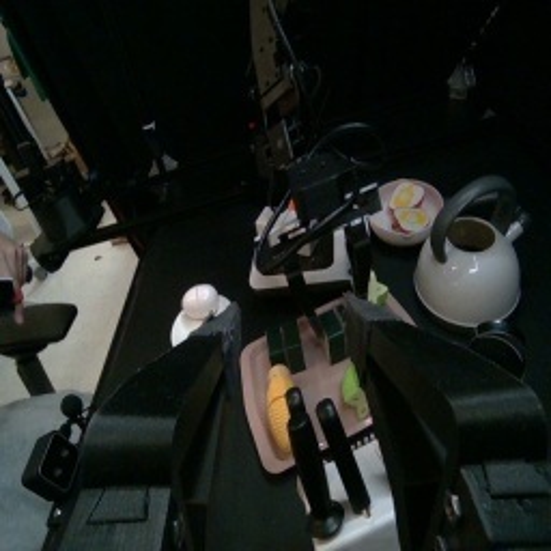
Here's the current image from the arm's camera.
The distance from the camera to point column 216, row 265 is 62.5 centimeters.
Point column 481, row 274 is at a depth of 39.6 centimeters.
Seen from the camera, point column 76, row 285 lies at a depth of 209.0 centimeters.
